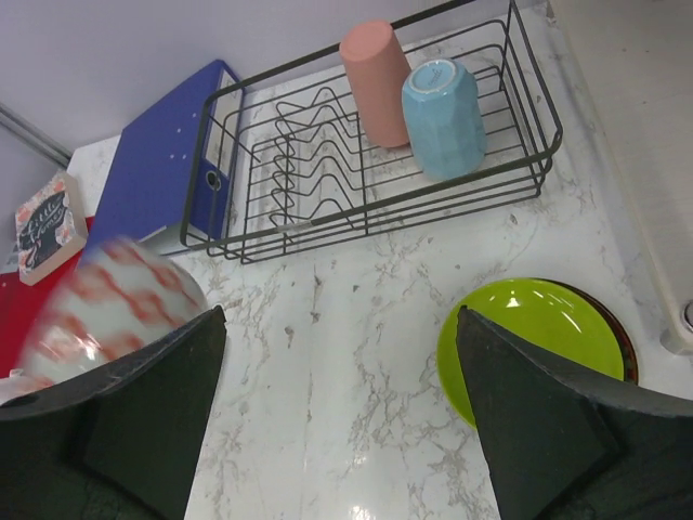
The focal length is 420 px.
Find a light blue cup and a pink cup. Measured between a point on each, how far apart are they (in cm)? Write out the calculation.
Light blue cup: pixel (439, 92), depth ≈ 40.2 cm
Pink cup: pixel (376, 65), depth ≈ 44.6 cm
Gap across the image ≈ 7.3 cm
Depth gap = 44.6 - 40.2 = 4.4 cm
Straight-line distance = √(gap across the image² + depth gap²) = √(7.3² + 4.4²) = 8.5 cm
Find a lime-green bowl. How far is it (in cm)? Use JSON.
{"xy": [539, 311], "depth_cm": 39.1}
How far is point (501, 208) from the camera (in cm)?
47.3
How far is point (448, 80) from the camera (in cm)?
40.3
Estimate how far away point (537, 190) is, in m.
0.444
